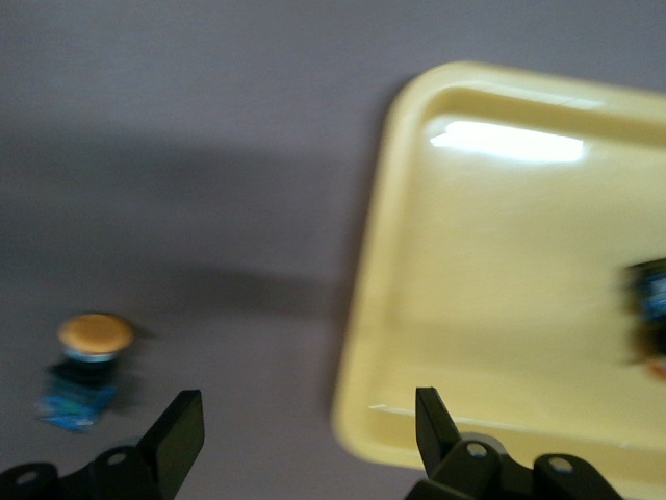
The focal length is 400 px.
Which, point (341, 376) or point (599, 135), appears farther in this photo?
point (341, 376)

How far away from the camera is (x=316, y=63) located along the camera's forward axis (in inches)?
9.69

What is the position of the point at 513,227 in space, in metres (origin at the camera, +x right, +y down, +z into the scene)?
(0.119, -0.016, 0.269)

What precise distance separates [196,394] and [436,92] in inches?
7.54

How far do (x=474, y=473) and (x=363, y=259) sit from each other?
186mm

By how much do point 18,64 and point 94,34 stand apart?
53 millimetres

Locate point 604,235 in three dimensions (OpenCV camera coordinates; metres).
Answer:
(0.181, -0.011, 0.269)

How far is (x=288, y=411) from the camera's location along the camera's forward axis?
30.8 centimetres

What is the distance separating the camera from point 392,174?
9.31 inches

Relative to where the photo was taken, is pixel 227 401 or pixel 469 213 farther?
pixel 227 401

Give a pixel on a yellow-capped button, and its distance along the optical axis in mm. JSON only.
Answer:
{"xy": [87, 360], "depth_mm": 268}

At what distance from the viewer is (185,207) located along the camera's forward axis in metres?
0.270

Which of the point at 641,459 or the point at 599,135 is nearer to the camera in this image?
the point at 599,135

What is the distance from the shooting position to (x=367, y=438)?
286 mm

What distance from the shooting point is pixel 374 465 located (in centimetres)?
31.9

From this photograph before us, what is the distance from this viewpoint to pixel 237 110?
0.833 feet

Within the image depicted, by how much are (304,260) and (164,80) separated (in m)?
0.144

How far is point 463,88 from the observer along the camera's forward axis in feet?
0.736

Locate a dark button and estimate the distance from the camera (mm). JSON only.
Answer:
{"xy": [651, 314], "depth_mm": 268}
